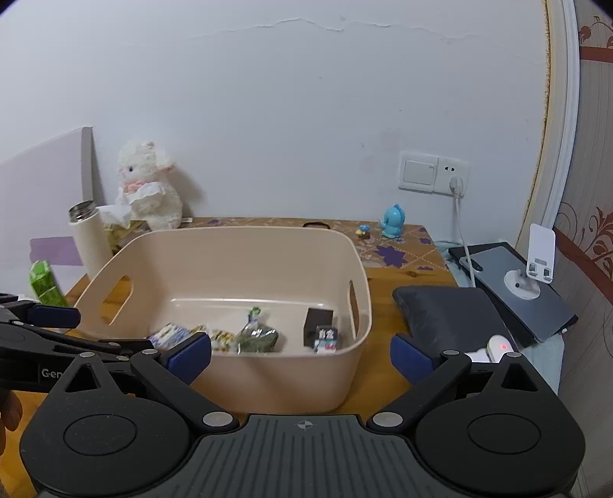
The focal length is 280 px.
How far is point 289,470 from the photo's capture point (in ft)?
0.133

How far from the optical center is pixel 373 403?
0.898ft

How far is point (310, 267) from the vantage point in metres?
0.383

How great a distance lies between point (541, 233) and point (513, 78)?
373mm

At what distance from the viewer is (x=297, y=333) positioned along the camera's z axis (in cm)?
36.1

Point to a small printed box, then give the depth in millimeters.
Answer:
(326,339), 301 millimeters

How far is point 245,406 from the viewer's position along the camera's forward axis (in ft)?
0.779

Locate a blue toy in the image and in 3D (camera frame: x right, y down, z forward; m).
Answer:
(392, 221), at (0.179, -0.057, 0.579)

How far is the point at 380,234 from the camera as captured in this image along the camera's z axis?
614mm

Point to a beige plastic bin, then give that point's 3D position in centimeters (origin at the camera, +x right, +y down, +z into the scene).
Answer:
[345, 384], at (3.4, 11.8, 23.2)

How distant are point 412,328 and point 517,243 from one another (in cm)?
59.6

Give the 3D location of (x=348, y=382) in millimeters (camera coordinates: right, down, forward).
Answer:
(39, 121, 239)

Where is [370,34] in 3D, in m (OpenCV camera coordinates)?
(0.131, -0.443, 0.461)

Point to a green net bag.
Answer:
(257,338)

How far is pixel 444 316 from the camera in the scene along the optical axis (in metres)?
0.318

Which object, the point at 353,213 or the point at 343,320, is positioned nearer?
the point at 343,320

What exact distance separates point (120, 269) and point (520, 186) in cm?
86.5

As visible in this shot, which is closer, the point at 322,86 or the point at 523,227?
the point at 322,86

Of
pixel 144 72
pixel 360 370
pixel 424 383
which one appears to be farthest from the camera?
pixel 144 72

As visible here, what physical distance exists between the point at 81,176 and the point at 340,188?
0.661m

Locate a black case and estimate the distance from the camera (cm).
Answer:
[449,318], 31.4 cm

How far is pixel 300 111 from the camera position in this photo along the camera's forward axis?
559 millimetres
